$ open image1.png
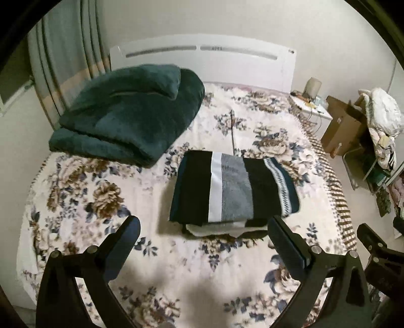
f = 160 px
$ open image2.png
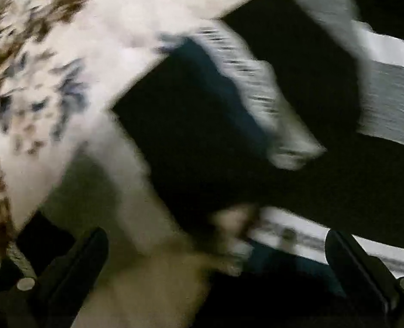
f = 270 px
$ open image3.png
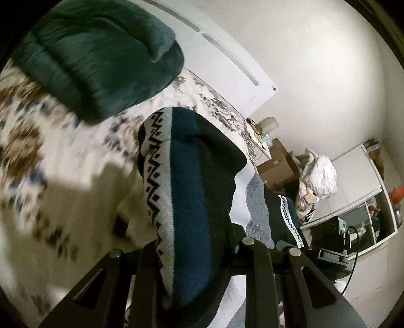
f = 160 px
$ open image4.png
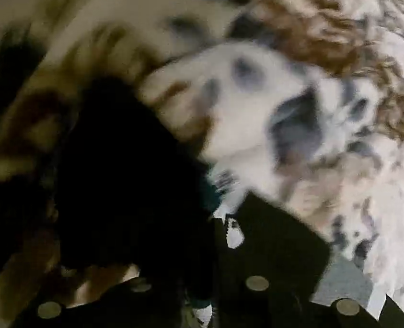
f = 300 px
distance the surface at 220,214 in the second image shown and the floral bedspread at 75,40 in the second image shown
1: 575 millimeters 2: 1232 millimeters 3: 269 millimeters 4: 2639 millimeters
3
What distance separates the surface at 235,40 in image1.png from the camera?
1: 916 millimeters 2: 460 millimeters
1
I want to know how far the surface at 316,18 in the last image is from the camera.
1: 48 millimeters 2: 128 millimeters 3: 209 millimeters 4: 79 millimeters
3
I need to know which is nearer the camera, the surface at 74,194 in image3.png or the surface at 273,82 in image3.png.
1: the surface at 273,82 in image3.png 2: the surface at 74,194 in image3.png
2
